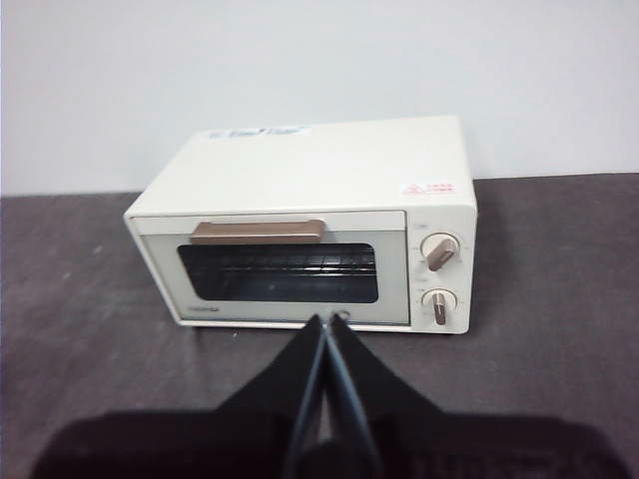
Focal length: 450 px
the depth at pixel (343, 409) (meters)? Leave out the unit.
0.095
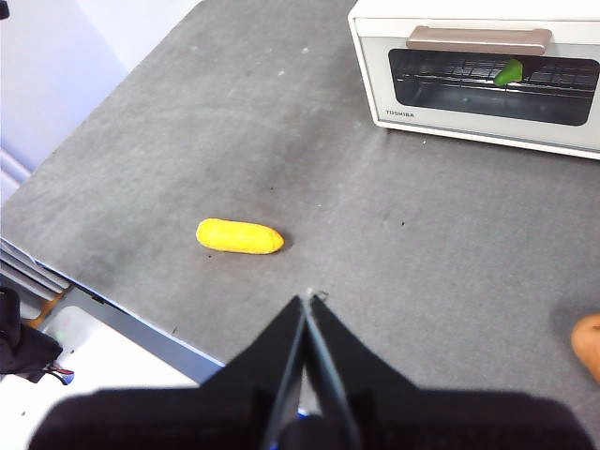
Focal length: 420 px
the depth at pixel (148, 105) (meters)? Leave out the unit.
0.868
